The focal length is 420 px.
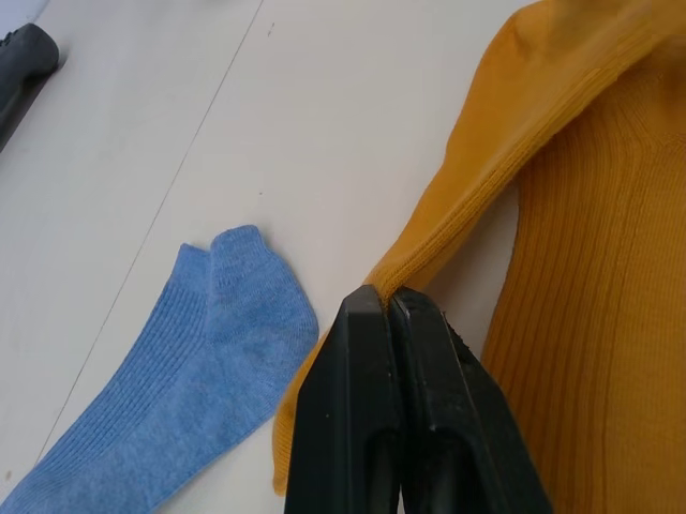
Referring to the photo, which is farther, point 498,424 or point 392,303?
point 392,303

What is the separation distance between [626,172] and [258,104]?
19.9cm

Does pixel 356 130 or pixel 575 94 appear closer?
pixel 575 94

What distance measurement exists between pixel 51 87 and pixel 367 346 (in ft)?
1.65

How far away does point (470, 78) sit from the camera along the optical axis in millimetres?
192

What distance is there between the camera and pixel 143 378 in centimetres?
19.3

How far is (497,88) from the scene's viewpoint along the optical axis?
0.559 feet

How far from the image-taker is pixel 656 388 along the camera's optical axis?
106 millimetres

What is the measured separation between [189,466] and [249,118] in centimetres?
18.9

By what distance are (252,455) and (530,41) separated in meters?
0.20

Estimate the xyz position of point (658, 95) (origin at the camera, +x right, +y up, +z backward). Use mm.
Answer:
(105, 53, -139)

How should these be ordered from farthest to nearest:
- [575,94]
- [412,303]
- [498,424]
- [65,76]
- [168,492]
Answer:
1. [65,76]
2. [168,492]
3. [575,94]
4. [412,303]
5. [498,424]

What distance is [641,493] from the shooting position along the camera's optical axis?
0.10 meters

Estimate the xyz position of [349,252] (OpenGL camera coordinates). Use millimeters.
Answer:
(3, 1, -181)

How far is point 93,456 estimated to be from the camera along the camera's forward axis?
0.18m

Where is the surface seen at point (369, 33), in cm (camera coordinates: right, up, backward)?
(1.5, 12.5, -23.8)

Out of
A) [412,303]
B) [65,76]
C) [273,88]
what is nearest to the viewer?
[412,303]

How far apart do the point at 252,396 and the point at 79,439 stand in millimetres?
95

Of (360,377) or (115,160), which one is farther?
(115,160)

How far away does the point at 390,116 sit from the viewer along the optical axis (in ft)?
0.67

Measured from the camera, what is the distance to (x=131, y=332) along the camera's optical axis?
0.726ft

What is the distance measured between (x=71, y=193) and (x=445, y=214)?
30.8cm

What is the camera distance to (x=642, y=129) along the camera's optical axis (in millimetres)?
138
